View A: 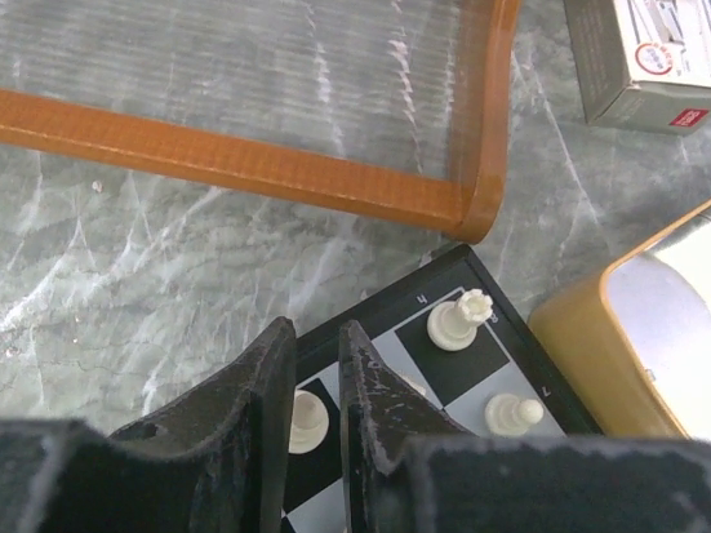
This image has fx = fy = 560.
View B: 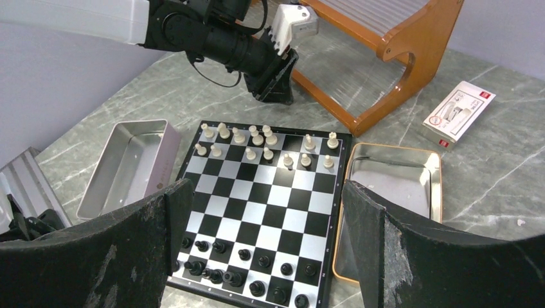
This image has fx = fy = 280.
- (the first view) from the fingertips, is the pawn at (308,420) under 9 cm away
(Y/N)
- Y
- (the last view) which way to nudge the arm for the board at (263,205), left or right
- Left
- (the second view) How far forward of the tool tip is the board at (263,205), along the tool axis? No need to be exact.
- Around 13 cm
